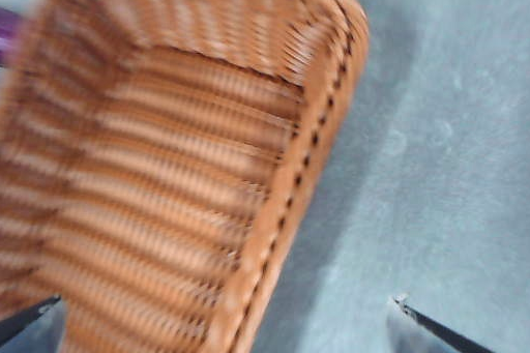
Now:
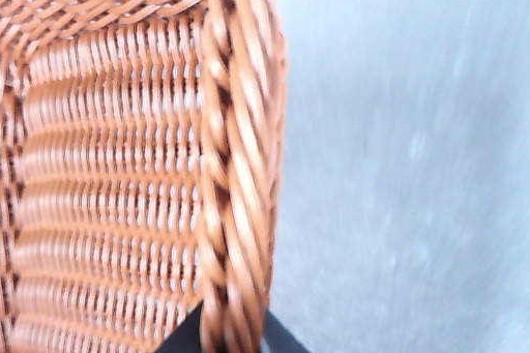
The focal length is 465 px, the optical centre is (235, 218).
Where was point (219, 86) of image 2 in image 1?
moved
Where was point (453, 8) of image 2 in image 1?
out of view
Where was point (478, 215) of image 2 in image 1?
[513, 89]
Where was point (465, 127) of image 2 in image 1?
out of view
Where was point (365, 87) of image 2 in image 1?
out of view
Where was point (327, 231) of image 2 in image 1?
hidden
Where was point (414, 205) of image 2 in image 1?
[425, 78]
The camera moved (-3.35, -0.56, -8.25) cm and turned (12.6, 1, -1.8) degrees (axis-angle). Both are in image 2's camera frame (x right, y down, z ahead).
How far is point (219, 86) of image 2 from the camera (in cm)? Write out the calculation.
In image 1: it moved, so can't triangulate
Depth by eye ~ 9.5 cm
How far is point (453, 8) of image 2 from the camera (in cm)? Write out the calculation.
In image 1: out of view, so can't triangulate
Depth by eye ~ 39.7 cm
